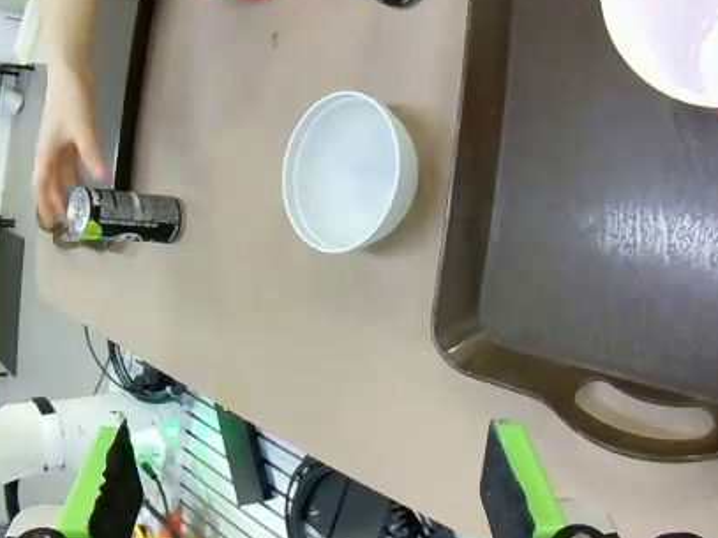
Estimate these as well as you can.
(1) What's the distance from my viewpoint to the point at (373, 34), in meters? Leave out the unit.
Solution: 0.478
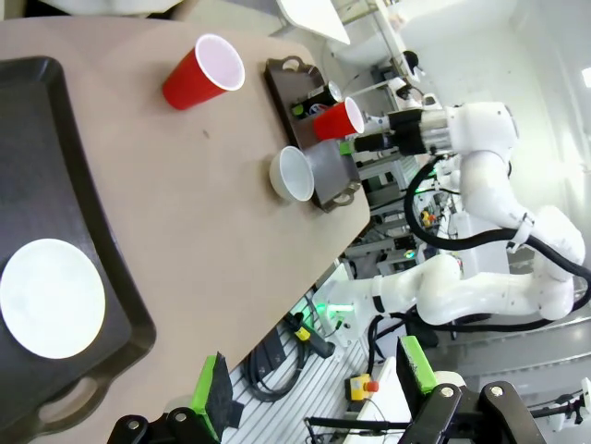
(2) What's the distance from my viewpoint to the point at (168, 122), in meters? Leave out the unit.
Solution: 0.514
